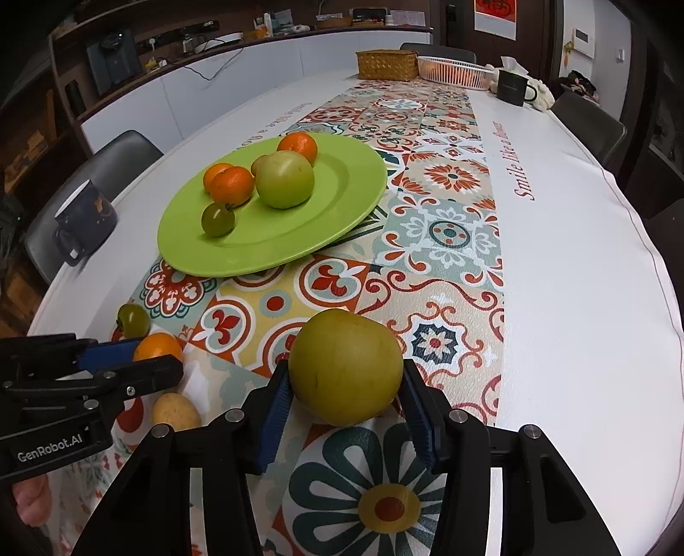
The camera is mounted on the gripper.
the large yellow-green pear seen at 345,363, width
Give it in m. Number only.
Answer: 0.043
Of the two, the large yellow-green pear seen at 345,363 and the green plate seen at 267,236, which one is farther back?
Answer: green plate
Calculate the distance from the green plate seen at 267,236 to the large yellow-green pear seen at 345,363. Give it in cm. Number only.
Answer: 13.8
